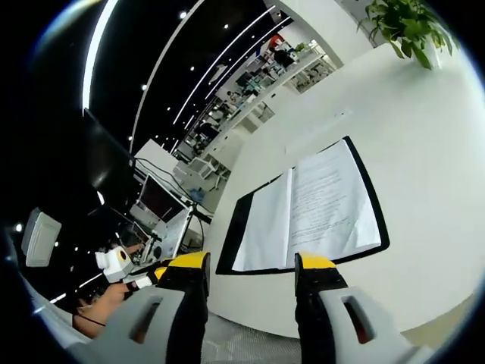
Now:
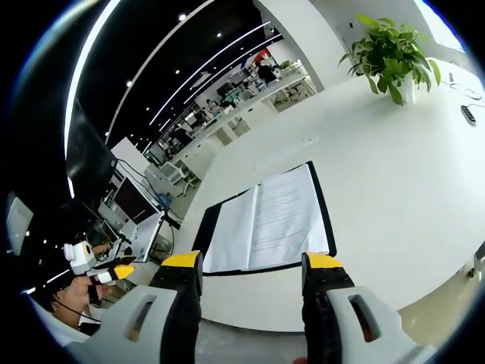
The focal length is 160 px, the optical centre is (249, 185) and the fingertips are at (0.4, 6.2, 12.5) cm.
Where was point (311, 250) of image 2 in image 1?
[361, 242]
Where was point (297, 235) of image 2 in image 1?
[343, 224]
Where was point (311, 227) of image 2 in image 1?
[359, 212]
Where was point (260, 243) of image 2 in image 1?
[299, 236]
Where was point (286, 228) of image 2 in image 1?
[329, 216]
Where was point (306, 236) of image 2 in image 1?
[354, 224]
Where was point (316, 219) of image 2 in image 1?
[363, 203]
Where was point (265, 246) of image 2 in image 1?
[305, 239]
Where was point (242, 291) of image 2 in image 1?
[279, 293]
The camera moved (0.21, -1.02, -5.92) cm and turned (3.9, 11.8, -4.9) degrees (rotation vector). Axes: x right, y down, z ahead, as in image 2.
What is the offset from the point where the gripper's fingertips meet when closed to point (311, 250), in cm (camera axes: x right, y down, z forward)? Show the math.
Same point in image 1: (361, 242)
Lens distortion: too large to triangulate
Estimated depth ≈ 27.7 cm
Right of the camera ≈ 12.2 cm
Down from the camera ≈ 12.6 cm
From the fingertips = (right, down, depth) - fingertips = (12.2, 12.6, 27.7) - (0.4, 6.2, 12.5) = (11.8, 6.4, 15.2) cm
Would the fingertips close on that exact spot? no
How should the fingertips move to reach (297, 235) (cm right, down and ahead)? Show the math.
Same point in image 1: (343, 224)
Lens distortion: too large to triangulate
Estimated depth ≈ 32.4 cm
Right of the camera ≈ 10.5 cm
Down from the camera ≈ 10.8 cm
From the fingertips = (right, down, depth) - fingertips = (10.5, 10.8, 32.4) - (0.4, 6.2, 12.5) = (10.1, 4.6, 19.9) cm
Would the fingertips close on that exact spot? no
